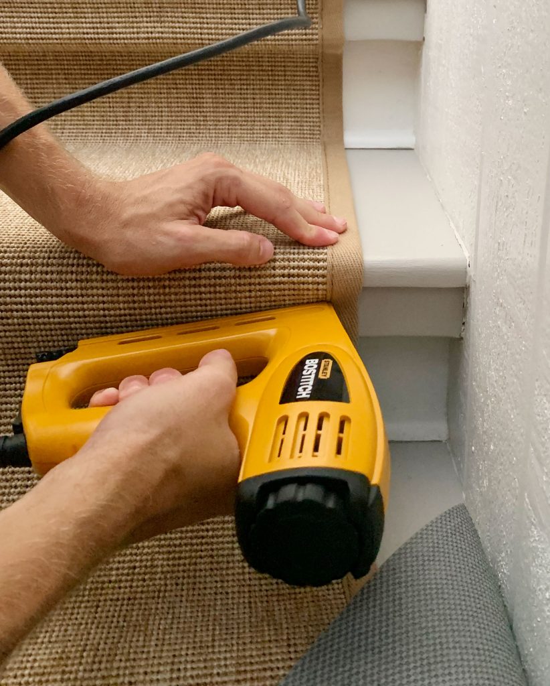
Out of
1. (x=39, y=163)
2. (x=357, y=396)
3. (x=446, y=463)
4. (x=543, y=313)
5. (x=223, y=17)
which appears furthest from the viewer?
(x=223, y=17)

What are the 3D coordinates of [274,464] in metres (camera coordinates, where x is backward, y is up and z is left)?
(-0.42, -0.09, 0.00)

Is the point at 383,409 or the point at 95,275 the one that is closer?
the point at 95,275

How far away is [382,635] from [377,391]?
0.38m

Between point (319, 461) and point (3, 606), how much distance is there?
0.75 feet

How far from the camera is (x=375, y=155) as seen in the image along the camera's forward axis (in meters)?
0.97

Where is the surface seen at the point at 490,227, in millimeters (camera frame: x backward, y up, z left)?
(-517, 108, -202)

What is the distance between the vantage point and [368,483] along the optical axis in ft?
1.33

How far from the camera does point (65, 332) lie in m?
0.62

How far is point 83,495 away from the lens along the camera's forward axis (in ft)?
1.34

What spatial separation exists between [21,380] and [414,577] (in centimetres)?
48

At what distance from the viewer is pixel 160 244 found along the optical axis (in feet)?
1.84

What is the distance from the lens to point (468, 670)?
417 millimetres

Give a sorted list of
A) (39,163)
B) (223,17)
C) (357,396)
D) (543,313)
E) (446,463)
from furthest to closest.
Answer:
(223,17) > (446,463) > (39,163) > (357,396) > (543,313)

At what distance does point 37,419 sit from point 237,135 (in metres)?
0.64

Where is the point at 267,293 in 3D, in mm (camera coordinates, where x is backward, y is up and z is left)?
(-613, 55, 9)

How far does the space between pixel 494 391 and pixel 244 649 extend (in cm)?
33

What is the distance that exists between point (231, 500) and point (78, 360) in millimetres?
226

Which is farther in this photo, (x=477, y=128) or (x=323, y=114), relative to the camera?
(x=323, y=114)

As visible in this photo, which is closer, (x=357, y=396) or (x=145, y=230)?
(x=357, y=396)

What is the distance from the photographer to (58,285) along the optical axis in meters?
0.60

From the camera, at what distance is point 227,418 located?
50cm

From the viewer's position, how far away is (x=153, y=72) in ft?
1.94
